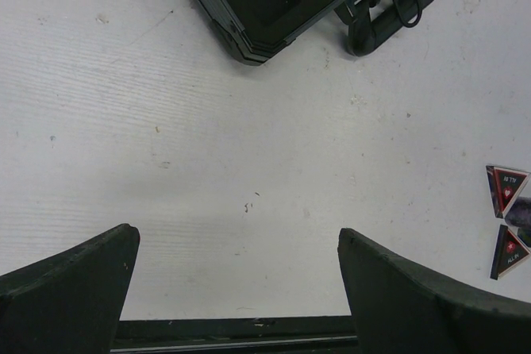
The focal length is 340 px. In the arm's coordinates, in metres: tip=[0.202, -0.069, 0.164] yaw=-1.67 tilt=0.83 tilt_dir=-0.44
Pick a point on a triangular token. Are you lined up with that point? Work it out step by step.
Triangular token: at (508, 178)
Going straight down, the gripper lands at: (182, 193)
Gap right in the image ≈ 0.393 m
Gap up in the image ≈ 0.008 m
Image right, in the arm's axes = (cos(yaw), sin(yaw)) = (cos(-1.67), sin(-1.67)) = (-0.099, -0.995)
Image up, in the arm's axes = (-sin(yaw), cos(yaw)) = (0.995, -0.099)
Move = gap right * image right + gap up * image up = 0.393 * (-0.099, -0.995) + 0.008 * (0.995, -0.099) = (-0.031, -0.392) m
New position = tip + move = (0.202, -0.069) + (-0.031, -0.392) = (0.171, -0.461) m
Length of the move = sqrt((-0.031)^2 + (-0.392)^2) = 0.393 m
Lined up (within 0.02 m)? 0.393 >= 0.02, so no
